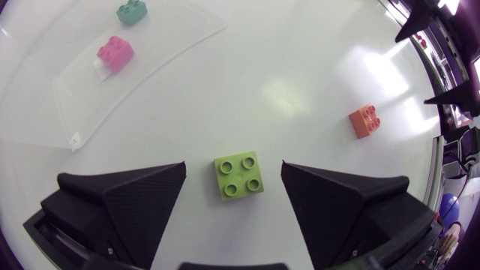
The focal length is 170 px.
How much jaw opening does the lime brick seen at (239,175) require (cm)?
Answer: 3.2 cm
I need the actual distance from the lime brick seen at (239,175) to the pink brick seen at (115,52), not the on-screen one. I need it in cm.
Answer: 16.7 cm
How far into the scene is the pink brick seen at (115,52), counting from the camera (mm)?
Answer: 133 mm
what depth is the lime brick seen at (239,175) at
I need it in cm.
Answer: 11.6 cm
